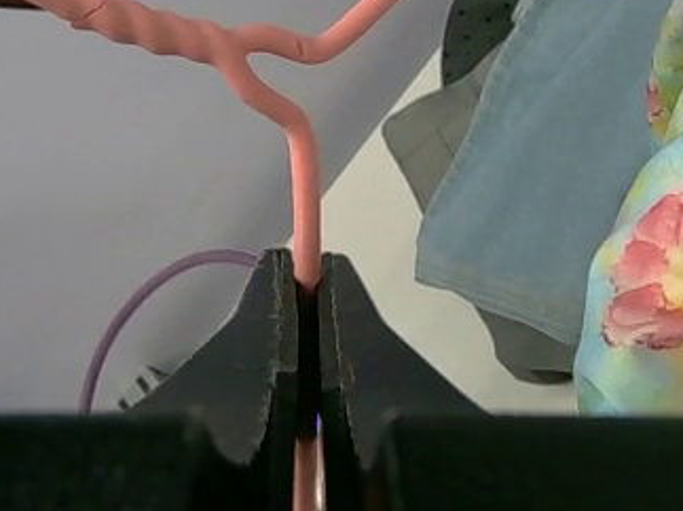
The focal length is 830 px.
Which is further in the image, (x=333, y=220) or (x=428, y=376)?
(x=333, y=220)

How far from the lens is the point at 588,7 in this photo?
0.539 meters

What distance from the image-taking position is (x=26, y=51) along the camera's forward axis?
0.642 m

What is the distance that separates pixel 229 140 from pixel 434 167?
25.9 centimetres

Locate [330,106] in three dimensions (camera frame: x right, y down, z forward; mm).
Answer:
(-12, -156, 852)

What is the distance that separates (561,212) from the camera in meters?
0.512

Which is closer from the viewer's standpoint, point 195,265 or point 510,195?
point 510,195

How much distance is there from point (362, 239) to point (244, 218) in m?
0.144

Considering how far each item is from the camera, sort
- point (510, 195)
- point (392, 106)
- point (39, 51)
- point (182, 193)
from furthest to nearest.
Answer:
point (392, 106) → point (182, 193) → point (39, 51) → point (510, 195)

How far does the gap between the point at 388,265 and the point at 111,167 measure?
0.871 feet

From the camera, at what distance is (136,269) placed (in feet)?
2.671

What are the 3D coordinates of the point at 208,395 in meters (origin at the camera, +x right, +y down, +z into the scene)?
(-0.014, 0.014, 0.086)

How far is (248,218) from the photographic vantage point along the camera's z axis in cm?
86.4

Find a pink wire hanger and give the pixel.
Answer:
(263, 39)

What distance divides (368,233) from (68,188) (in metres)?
0.277

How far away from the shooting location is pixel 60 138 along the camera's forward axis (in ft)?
2.290

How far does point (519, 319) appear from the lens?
52.4cm

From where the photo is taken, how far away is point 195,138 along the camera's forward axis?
0.778 metres
